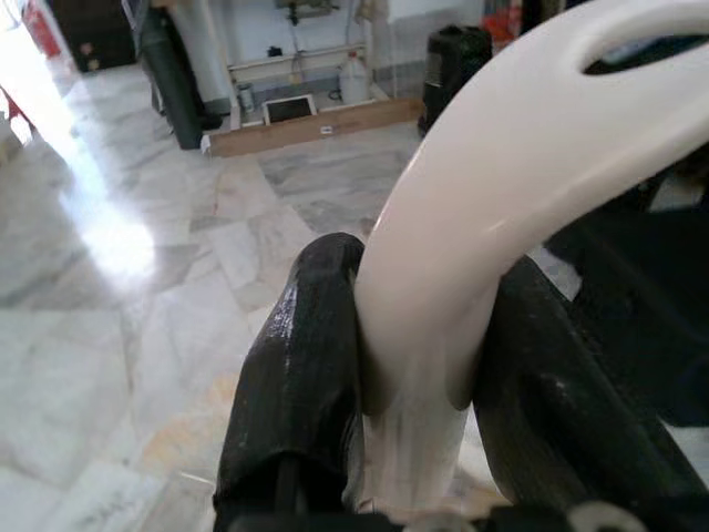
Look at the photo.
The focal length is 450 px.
Along the camera's viewing axis, the spot at column 183, row 500 is 837 millimeters out.
Of the spot at column 428, row 408 and the spot at column 29, row 467, the camera is closer to the spot at column 428, row 408.
distance from the spot at column 188, row 337 to the spot at column 438, row 467 is roughly 1164 millimeters
The spot at column 172, row 412 is at a depth of 981 millimeters.
